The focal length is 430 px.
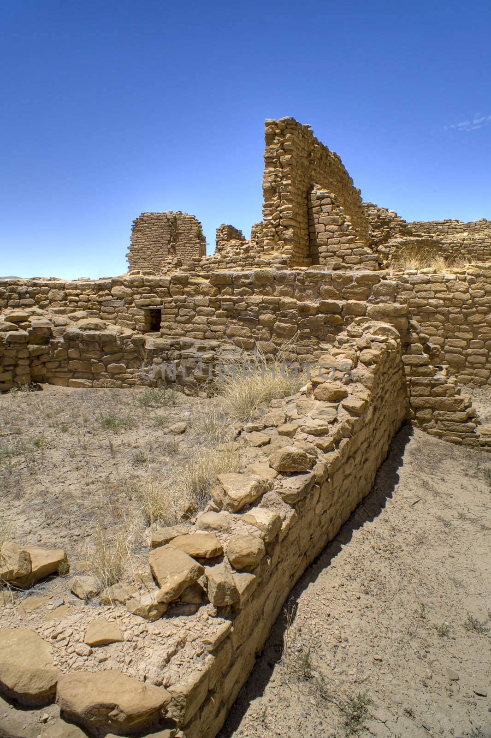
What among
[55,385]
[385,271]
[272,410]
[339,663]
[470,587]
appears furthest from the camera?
[55,385]

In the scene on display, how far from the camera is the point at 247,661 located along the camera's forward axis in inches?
84.7

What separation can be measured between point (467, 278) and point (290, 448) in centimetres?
653

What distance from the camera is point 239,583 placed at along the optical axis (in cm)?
201

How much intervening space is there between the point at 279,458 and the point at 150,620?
1.34 m

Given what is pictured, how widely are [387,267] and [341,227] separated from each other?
9.10 ft

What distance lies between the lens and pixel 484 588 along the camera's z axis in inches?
123

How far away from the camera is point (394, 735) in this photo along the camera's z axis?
202 cm

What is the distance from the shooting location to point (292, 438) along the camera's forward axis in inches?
135

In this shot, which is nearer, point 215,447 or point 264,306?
point 215,447

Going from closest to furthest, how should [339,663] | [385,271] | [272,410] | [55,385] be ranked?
[339,663]
[272,410]
[385,271]
[55,385]

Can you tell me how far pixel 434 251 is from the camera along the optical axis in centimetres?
1367

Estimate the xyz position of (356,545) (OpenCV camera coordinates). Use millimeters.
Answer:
(881, 1399, 3412)

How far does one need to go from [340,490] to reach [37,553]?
2.23m

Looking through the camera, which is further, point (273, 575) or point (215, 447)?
point (215, 447)

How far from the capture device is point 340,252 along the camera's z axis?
890 centimetres

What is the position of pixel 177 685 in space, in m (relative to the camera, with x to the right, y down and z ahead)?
(-0.25, 1.14, 1.55)

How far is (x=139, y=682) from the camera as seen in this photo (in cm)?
151

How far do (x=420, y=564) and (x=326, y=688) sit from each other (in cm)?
146

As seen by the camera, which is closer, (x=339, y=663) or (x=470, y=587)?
(x=339, y=663)

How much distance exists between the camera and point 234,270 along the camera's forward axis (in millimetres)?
7508

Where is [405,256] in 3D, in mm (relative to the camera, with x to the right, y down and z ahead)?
(4788, -3350, 12836)

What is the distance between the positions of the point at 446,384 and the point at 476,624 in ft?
10.8
